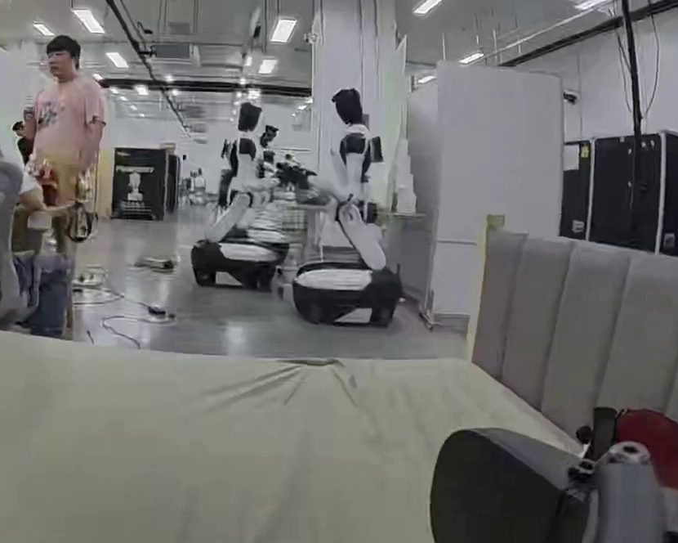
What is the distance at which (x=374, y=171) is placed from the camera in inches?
140.12

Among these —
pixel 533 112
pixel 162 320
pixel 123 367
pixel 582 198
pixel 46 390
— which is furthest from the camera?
pixel 582 198

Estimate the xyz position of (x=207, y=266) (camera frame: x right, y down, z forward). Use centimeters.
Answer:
(-105.4, -3.5, 364.8)

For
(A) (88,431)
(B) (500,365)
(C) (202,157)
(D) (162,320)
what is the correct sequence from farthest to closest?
1. (C) (202,157)
2. (D) (162,320)
3. (B) (500,365)
4. (A) (88,431)

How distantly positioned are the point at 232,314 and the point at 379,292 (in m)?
0.965

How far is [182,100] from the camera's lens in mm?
7194

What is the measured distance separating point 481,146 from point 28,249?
2808 millimetres

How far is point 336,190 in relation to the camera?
9.527 feet

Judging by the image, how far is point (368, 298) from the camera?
9.880ft

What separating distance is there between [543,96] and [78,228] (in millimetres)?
3151

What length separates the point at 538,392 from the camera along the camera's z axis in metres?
0.941

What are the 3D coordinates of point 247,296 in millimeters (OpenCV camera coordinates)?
(-694, 196, 3556)

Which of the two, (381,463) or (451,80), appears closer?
(381,463)

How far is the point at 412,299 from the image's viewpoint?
3.798m

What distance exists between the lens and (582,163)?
4.247 metres

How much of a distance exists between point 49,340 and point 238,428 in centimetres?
56.5

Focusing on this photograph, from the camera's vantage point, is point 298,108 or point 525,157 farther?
point 298,108

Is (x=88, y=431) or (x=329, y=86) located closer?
(x=88, y=431)

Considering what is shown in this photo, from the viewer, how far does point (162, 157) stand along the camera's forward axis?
6923 millimetres

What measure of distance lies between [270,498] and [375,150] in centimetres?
263.3

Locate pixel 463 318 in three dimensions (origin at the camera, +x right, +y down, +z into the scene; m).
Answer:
(0.892, 0.338, 3.297)

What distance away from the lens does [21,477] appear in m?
0.498

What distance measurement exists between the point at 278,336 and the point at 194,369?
1.731 m
